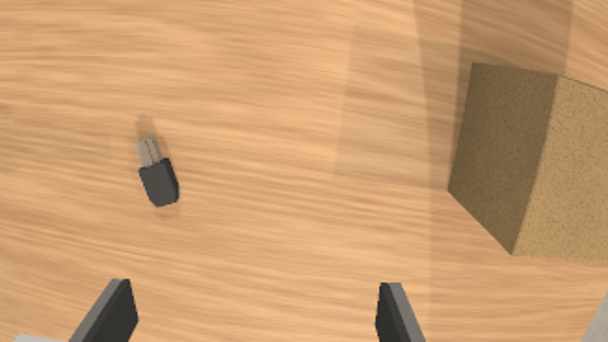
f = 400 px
Please report the left/right offset of the box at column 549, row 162 from the gripper. Give it in cm. Digits only. Use signs: + is right. -> 11.3
Find the gripper displacement, left-right and up-down in the camera view, that aligns it with the plug. Give it in cm. Digits only. Use signs: + is right and down. -> [-6.4, 0.0]
From fingertips to the point at column 344, row 296, what's the distance? Give it in cm. Digits only. -> 16.4
what depth is the plug at
Give it in cm. Digits only. -> 21.5
What's the forward offset of the box from the fingertips along the tool axis? Give it in cm. Digits only. -> 4.6
The gripper needs to line up with the point at column 246, row 257; what side-to-side move does that take? Give it in cm. Digits only. Positive means right. -> -1.7
I need the approach-axis distance from the fingertips to the point at column 246, row 257. Give it in cm. Digits only. -> 13.1
